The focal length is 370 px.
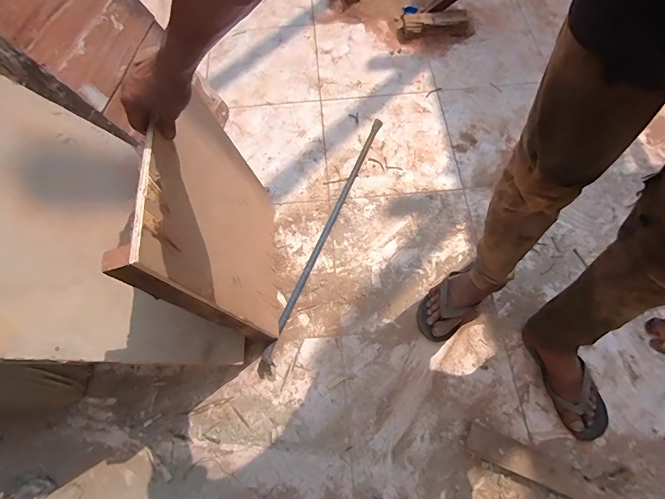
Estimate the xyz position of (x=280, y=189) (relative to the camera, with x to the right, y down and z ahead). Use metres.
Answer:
(-0.158, -0.181, 1.119)

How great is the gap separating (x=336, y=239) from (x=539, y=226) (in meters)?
0.52

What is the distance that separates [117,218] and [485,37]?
4.507ft

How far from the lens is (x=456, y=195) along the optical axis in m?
1.09

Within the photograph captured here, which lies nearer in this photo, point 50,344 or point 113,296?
point 50,344

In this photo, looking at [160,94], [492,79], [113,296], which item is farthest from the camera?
[492,79]

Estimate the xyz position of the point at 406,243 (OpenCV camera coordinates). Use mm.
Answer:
(206, -17, 1035)

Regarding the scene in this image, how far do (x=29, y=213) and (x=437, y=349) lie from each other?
843mm

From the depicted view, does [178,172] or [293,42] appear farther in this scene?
[293,42]

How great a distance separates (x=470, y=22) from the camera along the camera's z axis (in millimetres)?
1372

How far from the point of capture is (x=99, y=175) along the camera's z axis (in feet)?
2.12

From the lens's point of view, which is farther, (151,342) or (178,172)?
(151,342)

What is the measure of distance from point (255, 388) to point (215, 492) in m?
0.22

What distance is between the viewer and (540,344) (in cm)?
79.7

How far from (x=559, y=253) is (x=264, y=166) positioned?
87.4cm

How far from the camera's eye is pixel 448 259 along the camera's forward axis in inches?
39.53

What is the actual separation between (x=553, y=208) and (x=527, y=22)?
1147 mm

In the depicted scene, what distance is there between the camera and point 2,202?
51.3cm

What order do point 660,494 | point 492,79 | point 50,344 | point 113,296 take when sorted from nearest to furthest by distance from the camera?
1. point 50,344
2. point 113,296
3. point 660,494
4. point 492,79

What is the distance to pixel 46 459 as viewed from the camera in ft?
2.62

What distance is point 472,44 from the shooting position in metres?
1.34

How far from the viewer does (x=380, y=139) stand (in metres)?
1.19

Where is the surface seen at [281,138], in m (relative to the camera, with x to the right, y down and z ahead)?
(-0.163, -0.356, 1.189)
